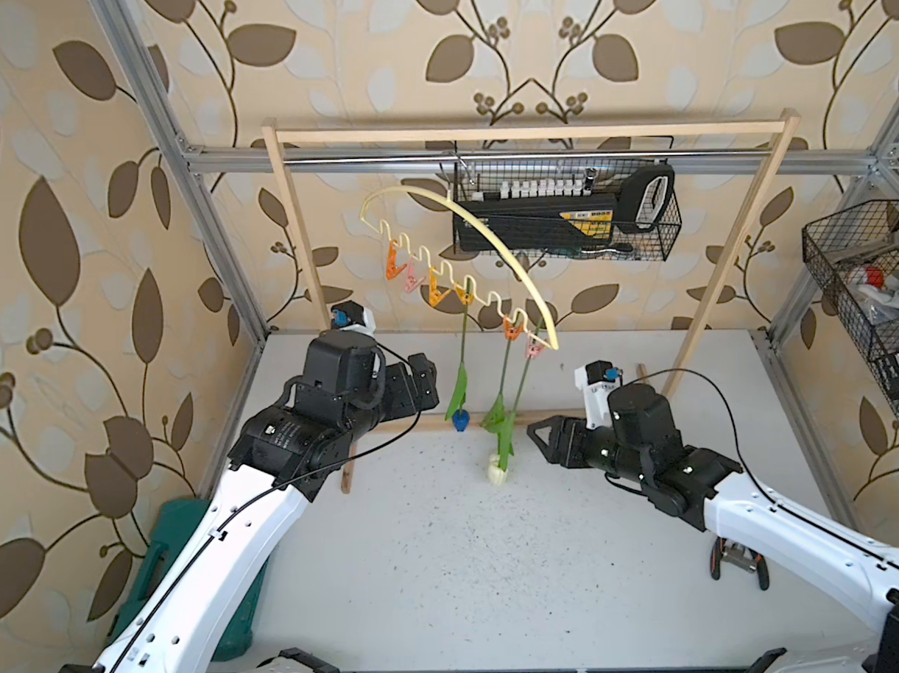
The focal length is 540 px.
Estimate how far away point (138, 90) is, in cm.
83.5
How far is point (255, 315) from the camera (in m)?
1.218
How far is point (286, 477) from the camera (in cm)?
45.4
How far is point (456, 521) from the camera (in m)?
0.951
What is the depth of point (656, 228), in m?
0.946
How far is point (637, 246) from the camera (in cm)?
91.2
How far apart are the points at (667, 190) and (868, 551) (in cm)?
60.9
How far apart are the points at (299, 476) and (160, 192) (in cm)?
72.7
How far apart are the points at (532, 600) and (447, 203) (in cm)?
61.3
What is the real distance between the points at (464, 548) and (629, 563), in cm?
27.7
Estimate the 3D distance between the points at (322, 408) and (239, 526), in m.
0.129
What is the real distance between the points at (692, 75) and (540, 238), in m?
0.339
